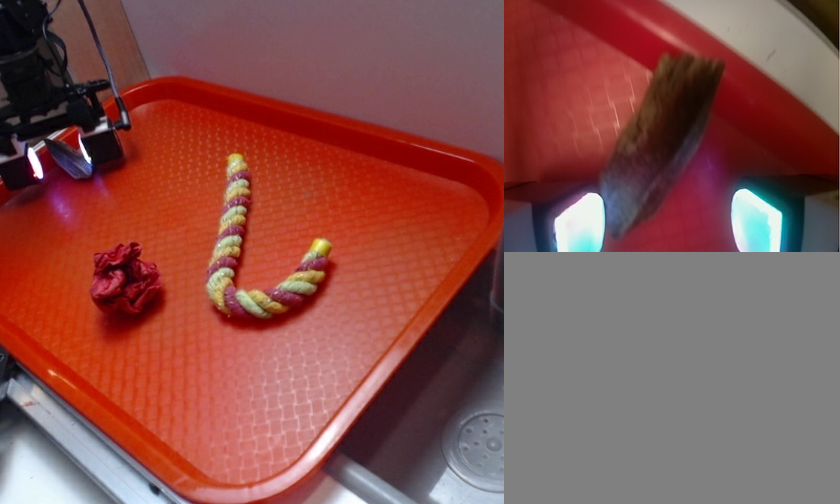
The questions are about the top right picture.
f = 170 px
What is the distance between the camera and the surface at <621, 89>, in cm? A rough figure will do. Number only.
9
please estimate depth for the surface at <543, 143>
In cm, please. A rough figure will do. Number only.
9
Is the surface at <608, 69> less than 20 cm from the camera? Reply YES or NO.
YES
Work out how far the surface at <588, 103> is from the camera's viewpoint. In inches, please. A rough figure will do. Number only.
3
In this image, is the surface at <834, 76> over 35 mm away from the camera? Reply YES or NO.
YES
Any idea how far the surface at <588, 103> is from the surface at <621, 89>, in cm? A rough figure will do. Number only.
2
